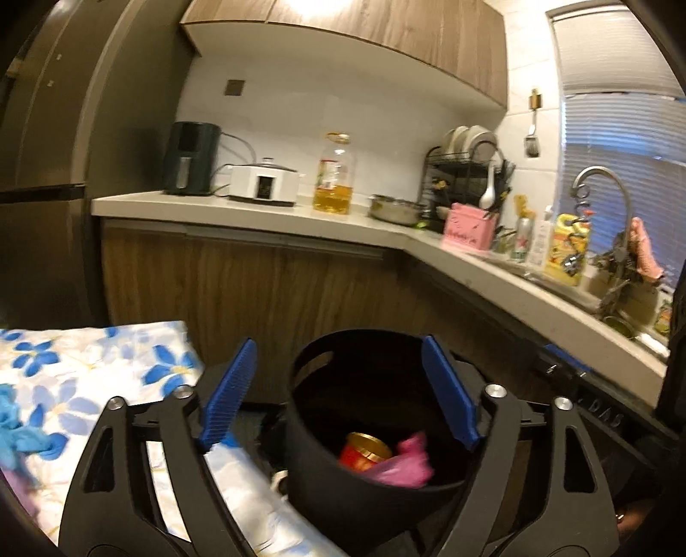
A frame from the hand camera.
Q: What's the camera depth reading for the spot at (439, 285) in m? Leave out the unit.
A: 0.612
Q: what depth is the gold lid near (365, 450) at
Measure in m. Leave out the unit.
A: 0.312
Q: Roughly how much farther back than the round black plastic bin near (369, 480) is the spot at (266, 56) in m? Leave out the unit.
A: 0.785
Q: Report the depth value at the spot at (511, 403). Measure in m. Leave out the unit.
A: 0.068
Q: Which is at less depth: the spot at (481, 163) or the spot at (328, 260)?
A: spot at (328, 260)
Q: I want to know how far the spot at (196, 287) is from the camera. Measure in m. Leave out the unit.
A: 0.681
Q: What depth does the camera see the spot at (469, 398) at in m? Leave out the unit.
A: 0.078
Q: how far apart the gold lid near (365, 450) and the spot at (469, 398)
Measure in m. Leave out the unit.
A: 0.315
